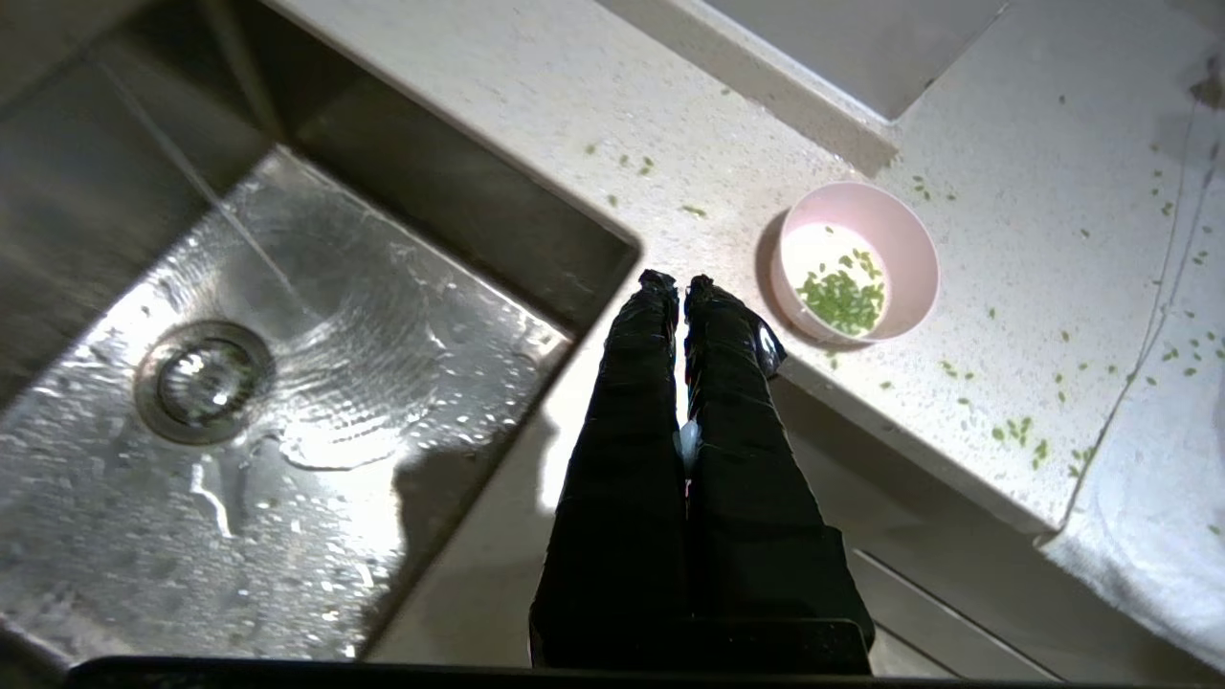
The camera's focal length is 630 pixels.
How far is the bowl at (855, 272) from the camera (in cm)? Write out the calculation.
Real span ≈ 12.4 cm
Edge pixels: (855, 182), (855, 344)
Apparent span = 344 − 182 = 162 px
Distance from the camera = focal length × real span ÷ apparent span = 630 × 12.4 ÷ 162 = 48.2 cm
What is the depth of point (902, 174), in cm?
51.6
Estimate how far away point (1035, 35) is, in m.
0.581
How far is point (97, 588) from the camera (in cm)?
52.1
